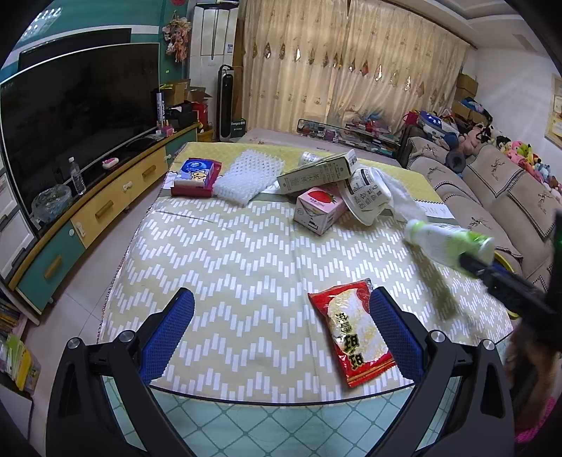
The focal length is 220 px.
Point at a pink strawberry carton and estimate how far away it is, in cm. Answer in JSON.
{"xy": [318, 209], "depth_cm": 28.4}
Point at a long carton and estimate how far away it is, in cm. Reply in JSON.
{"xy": [318, 176], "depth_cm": 31.2}
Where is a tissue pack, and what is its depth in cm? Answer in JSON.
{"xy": [195, 176], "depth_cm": 32.6}
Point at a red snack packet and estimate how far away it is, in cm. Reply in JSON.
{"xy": [351, 334], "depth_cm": 18.5}
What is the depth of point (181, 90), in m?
1.608
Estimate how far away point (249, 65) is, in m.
2.203
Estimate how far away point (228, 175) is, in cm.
34.3
